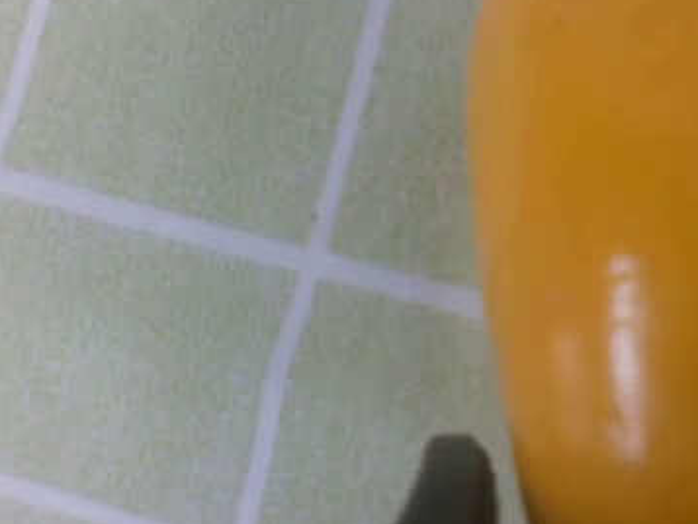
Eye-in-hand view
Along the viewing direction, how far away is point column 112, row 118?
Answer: 17.1 cm
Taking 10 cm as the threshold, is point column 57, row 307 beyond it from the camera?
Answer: Yes
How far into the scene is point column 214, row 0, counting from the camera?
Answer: 16.9 cm
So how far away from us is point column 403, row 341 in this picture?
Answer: 15.3 cm
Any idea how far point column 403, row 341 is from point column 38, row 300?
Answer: 5.4 cm
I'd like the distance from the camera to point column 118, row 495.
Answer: 16.3 cm
